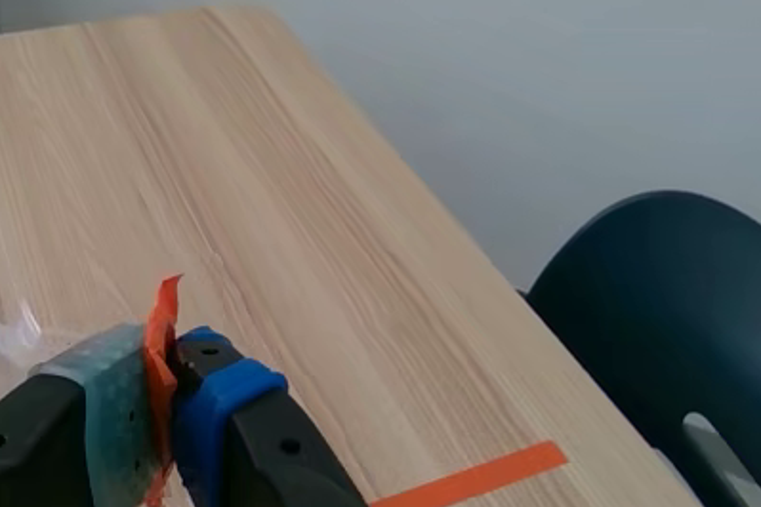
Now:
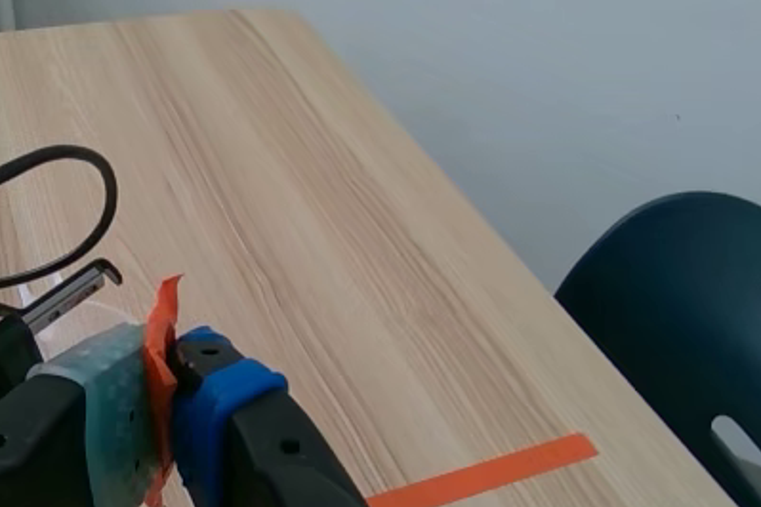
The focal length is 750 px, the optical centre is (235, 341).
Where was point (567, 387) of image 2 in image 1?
[538, 394]
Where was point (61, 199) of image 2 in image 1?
[33, 215]
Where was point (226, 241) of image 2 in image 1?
[197, 252]
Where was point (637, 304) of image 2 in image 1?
[610, 303]
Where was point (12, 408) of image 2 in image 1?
on the gripper
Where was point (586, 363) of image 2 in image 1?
[557, 367]
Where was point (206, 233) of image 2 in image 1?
[178, 245]
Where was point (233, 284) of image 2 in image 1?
[205, 298]
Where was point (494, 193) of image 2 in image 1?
[474, 182]
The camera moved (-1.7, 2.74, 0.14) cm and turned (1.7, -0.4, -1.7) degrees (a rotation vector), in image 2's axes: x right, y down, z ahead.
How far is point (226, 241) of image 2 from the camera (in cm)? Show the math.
Same point in image 1: (197, 252)
Lens distortion: small
With the camera's turn undone = (197, 252) rotated by (-1.7, 0.4, 1.7) degrees = (205, 274)
Disparity in y = 274 - 241 = 33 px
Pixels from centre = 274 - 341 = -67 px
Depth = (focal length * move down - pixels from centre * move ahead) / disparity = (750 * 2.74 - (-67) * 0.14) / 33 = (2055 - (-9.38)) / 33 = 2064.38 / 33 = 62.6 cm
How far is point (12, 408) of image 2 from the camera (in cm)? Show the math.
Same point in image 1: it moves with the camera, so can't triangulate
Depth ≈ 9.7 cm
